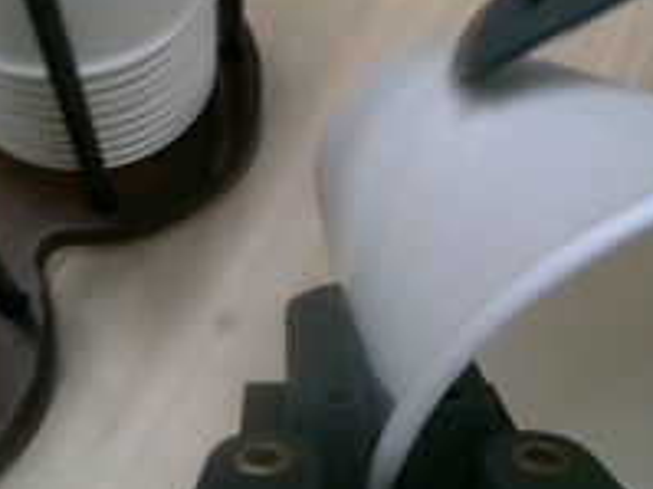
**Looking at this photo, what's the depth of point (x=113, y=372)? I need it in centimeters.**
19.0 cm

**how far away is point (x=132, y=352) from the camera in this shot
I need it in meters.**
0.193 m

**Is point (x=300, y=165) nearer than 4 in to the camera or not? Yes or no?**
no

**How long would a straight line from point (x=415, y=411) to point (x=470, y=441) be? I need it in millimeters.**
7 mm

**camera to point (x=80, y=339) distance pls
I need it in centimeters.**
19.2 cm

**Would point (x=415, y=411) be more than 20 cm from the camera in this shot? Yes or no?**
no

